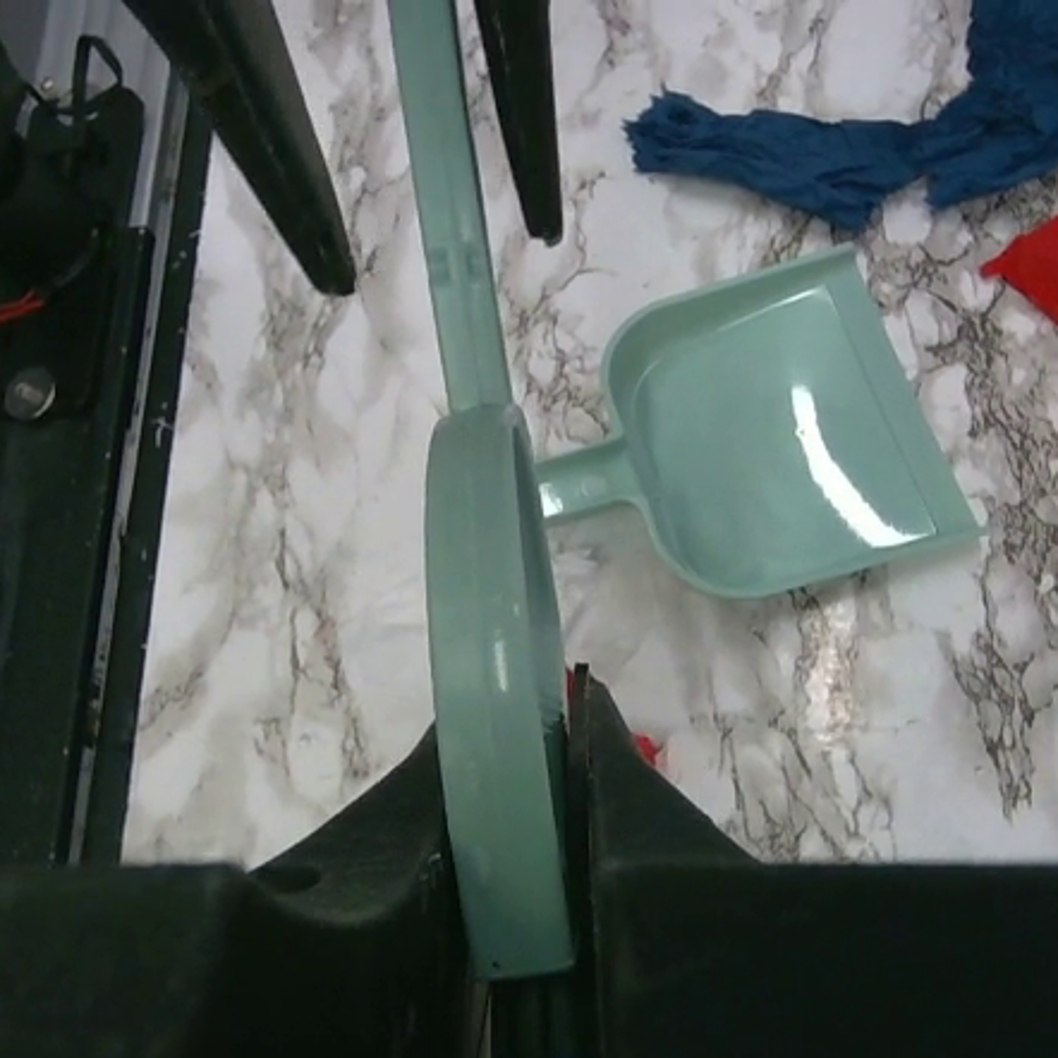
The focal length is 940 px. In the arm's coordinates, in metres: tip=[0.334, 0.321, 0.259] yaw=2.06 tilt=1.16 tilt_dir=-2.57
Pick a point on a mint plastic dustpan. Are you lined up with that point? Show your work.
Mint plastic dustpan: at (776, 455)
Where the gripper would land if lowered straight down: (540, 703)
Error right in the image ≈ 0.049 m
Error up in the image ≈ 0.139 m
Image right, in the arm's axes = (cos(yaw), sin(yaw)) = (cos(2.06), sin(2.06)) = (-0.470, 0.883)
Image up, in the arm's axes = (-sin(yaw), cos(yaw)) = (-0.883, -0.470)
Move = error right × image right + error up × image up = 0.049 × (-0.470, 0.883) + 0.139 × (-0.883, -0.470) = (-0.146, -0.022) m
New position = tip + move = (0.334, 0.321) + (-0.146, -0.022) = (0.188, 0.299) m
Distance to move = √((-0.146)² + (-0.022)²) = 0.148 m
Lined up (within 0.02 m)? 0.148 ≥ 0.02, so no
